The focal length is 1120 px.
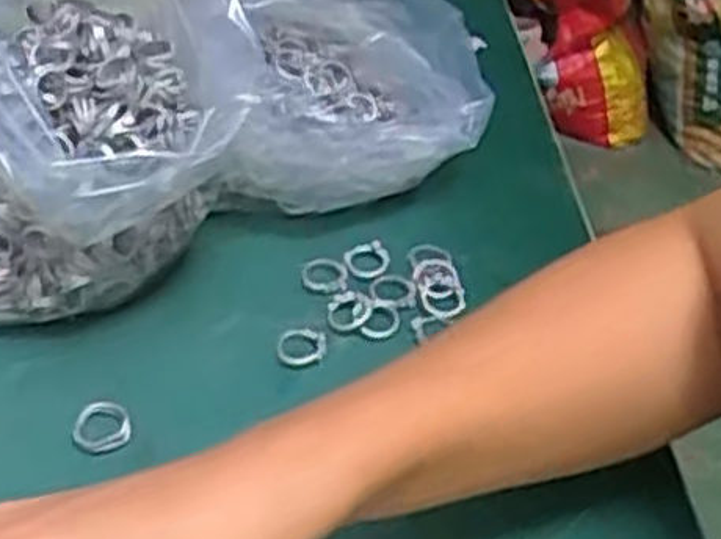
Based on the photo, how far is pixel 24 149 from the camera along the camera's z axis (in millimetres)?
429

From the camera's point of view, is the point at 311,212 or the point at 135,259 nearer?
the point at 135,259

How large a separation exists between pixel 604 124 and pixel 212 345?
1.53 m

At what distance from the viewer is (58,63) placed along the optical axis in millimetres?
457

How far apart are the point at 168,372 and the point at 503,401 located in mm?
170

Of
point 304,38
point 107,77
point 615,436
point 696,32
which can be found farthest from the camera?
point 696,32

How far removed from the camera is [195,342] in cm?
48.2

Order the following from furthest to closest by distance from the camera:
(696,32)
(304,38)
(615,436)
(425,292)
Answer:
(696,32), (304,38), (425,292), (615,436)

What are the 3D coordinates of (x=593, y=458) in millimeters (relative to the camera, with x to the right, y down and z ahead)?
(81, 66, 396)

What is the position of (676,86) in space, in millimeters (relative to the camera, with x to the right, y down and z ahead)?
(538, -312, 1918)

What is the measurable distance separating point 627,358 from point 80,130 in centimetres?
23.9

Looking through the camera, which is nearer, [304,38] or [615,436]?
[615,436]

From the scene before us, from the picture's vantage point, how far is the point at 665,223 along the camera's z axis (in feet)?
1.34

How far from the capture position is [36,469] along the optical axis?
1.410ft

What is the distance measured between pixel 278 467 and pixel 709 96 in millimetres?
1735

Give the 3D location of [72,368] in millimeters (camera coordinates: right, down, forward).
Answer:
(-120, 42, 466)

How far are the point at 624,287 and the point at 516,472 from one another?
73 millimetres

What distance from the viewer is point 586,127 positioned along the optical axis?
1.91 m

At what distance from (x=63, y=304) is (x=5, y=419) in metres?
0.05

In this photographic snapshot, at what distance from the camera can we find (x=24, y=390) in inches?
18.06

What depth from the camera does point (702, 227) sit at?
40.6cm

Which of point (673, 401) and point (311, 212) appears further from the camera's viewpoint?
point (311, 212)

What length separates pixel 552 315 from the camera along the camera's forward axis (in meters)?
0.38
